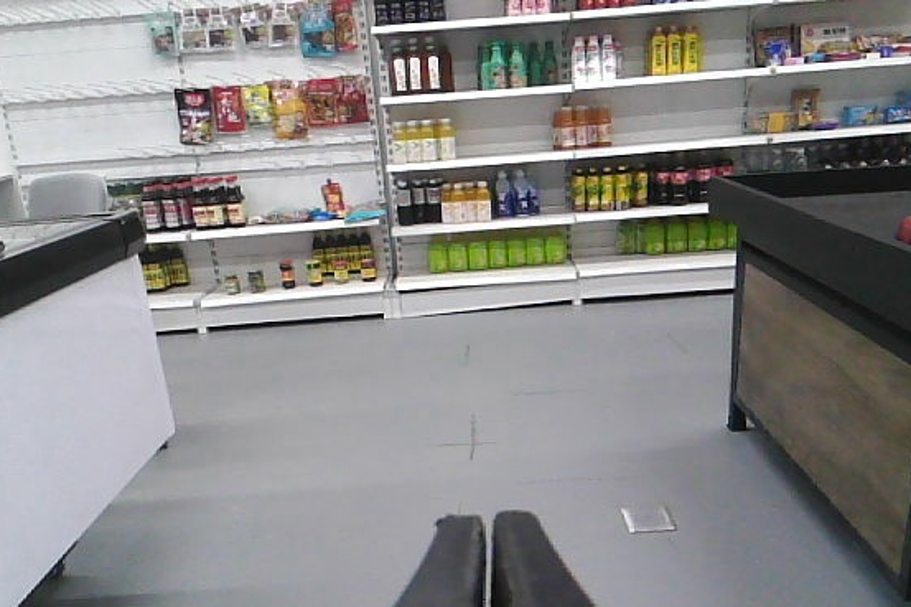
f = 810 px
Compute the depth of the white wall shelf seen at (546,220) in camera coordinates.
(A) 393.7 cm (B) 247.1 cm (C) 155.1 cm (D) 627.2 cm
A

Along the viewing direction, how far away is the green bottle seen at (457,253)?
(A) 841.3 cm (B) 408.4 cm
B

